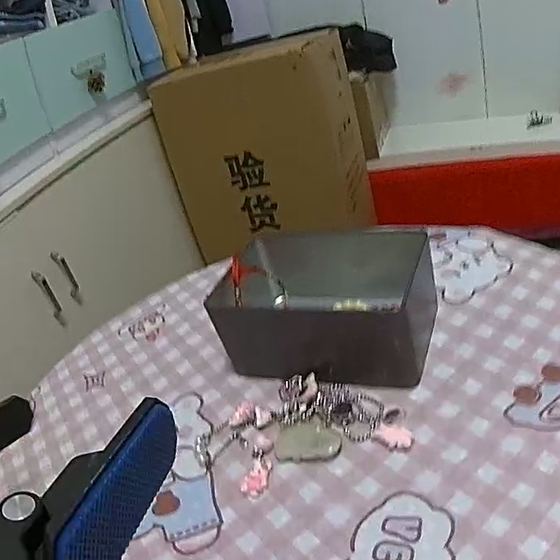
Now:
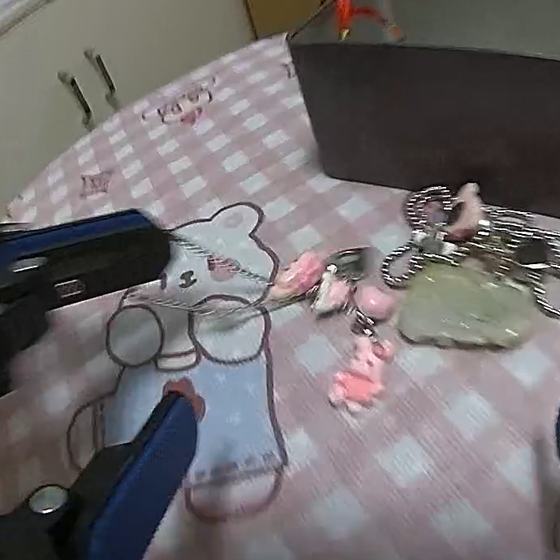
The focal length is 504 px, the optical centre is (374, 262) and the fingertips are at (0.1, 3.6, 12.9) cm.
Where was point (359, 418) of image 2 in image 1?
[256, 498]
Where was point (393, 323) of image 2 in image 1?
[272, 452]
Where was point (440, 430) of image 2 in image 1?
[296, 500]
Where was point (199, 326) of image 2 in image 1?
[173, 463]
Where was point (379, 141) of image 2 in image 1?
[262, 355]
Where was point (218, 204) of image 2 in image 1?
[176, 394]
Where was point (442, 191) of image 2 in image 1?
[299, 378]
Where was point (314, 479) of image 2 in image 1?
[235, 528]
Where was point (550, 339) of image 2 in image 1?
[353, 452]
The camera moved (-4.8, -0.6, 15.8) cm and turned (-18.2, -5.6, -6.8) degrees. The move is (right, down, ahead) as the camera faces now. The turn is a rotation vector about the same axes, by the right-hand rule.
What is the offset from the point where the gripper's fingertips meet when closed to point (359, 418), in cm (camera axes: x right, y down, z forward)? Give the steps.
In image 1: (256, 498)
Lens distortion: too large to triangulate
Depth ≈ 14.7 cm
Right of the camera ≈ -0.5 cm
Down from the camera ≈ 4.7 cm
From the fingertips = (right, down, depth) - fingertips = (-0.5, 4.7, 14.7) - (0.1, 3.6, 12.9) = (-0.6, 1.1, 1.8) cm
Between the fingers? maybe
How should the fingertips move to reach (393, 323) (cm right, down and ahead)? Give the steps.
In image 1: (272, 452)
Lens distortion: too large to triangulate
Depth ≈ 16.8 cm
Right of the camera = (x - centre x) * depth / focal length = (393 - 374) * 16.8 / 504 = 0.6 cm
Down from the camera = (y - centre y) * depth / focal length = (323 - 262) * 16.8 / 504 = 2.0 cm
From the fingertips = (right, down, depth) - fingertips = (0.6, 2.0, 16.8) - (0.1, 3.6, 12.9) = (0.5, -1.6, 3.9) cm
Between the fingers? no
